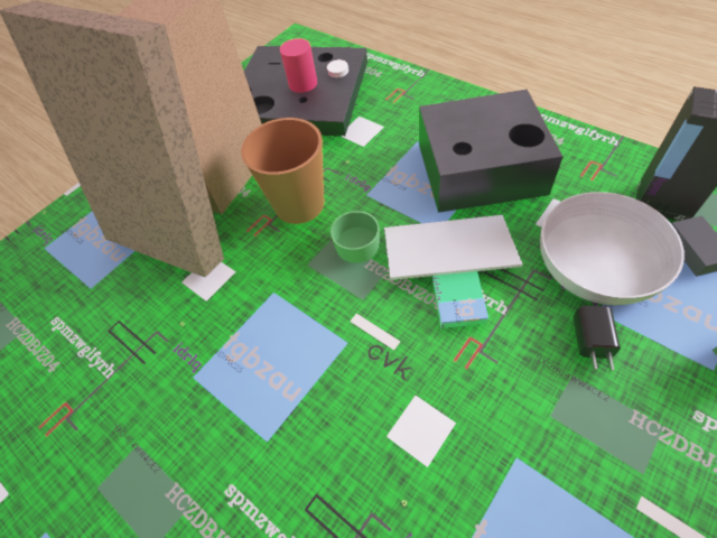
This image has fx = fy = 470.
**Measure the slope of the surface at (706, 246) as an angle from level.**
0 deg

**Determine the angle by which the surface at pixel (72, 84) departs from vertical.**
15 deg

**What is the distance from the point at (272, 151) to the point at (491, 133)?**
0.228m

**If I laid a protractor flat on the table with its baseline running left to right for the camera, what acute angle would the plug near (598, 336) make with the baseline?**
84 deg

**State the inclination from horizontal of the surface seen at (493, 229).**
11 deg

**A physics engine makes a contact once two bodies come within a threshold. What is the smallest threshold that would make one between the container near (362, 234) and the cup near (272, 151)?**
0.034m

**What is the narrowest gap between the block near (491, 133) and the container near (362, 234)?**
0.070m

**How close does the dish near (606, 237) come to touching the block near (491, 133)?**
0.029m

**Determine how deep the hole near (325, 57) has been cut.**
0.009m

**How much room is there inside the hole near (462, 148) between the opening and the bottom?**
0.009m

